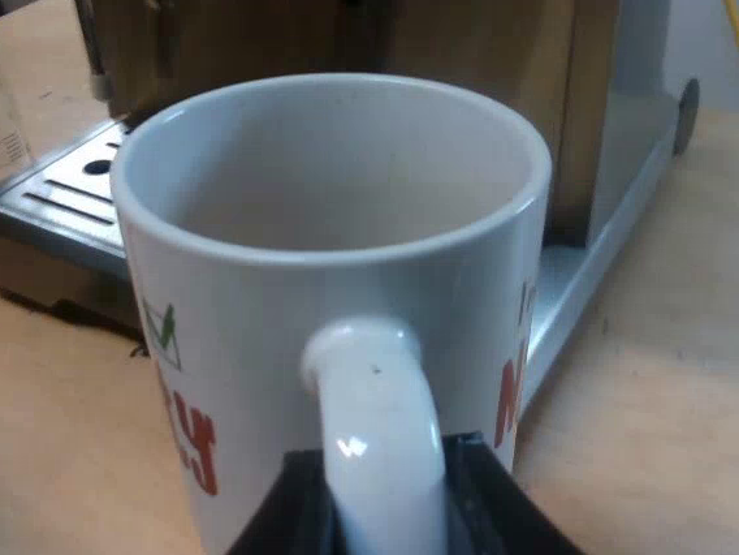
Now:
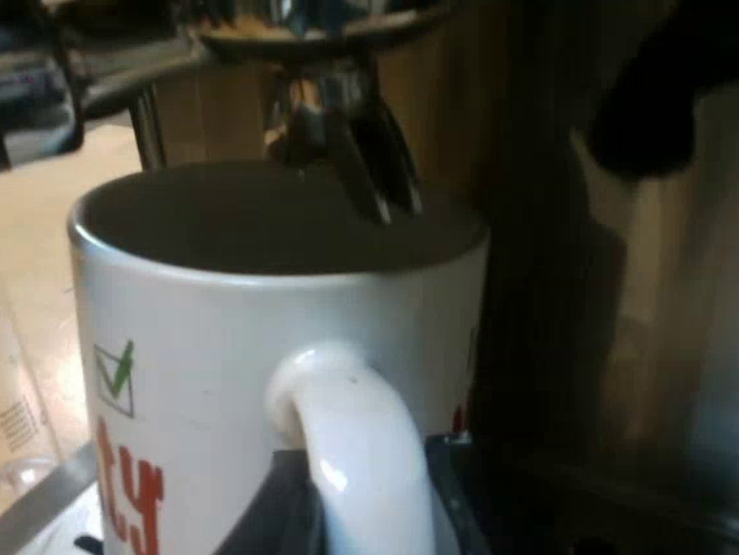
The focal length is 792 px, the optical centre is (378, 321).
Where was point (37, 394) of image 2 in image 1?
[21, 134]
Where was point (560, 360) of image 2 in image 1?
hidden
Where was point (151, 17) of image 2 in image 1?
out of view
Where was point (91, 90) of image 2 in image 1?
out of view
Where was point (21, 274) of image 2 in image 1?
[6, 85]
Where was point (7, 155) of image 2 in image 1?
out of view
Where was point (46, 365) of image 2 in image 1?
[25, 136]
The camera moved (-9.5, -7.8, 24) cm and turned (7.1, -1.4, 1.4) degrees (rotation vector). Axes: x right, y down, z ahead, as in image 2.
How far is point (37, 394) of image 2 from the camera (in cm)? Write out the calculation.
In image 1: (21, 134)
Lens distortion: small
Without the rotation = (21, 134) rotated by (-7.1, 1.4, -1.4) degrees = (48, 245)
Disparity in y = 245 - 394 = -149 px
Pixels from centre = 245 - 321 = -76 px
Depth = (focal length × move down - pixels from centre × move ahead) / disparity = (792 × (-7.8) - (-76) × 24) / (-149) = (-6177.6 - (-1824)) / (-149) = -4353.6 / (-149) = 29.2 cm
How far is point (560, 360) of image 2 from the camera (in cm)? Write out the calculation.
In image 1: hidden, so can't triangulate
Depth by eye ≈ 20.4 cm
